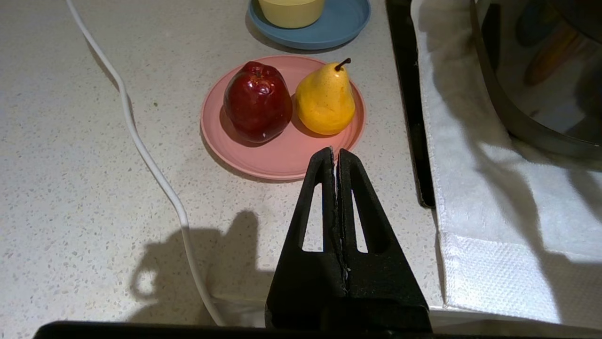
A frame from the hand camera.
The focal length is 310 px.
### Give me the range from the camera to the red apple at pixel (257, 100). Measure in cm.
31.4 cm

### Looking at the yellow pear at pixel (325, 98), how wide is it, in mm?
65 mm

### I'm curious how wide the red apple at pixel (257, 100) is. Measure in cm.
7.7 cm

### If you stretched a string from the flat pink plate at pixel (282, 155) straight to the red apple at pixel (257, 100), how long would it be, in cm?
7.5 cm

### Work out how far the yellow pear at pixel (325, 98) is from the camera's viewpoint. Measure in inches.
13.0 in

